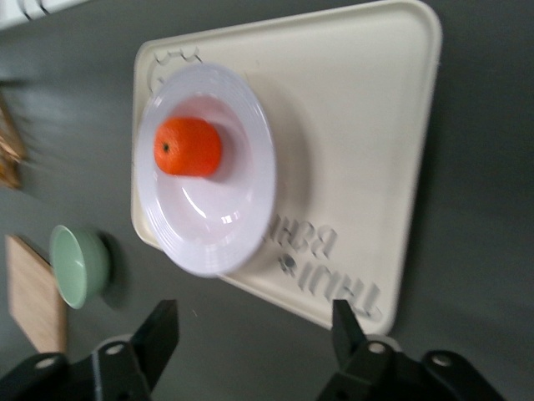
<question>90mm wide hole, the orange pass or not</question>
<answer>Yes</answer>
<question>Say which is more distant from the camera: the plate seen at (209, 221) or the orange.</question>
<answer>The plate</answer>
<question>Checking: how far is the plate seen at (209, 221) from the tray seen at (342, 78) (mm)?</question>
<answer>Roughly 203mm</answer>
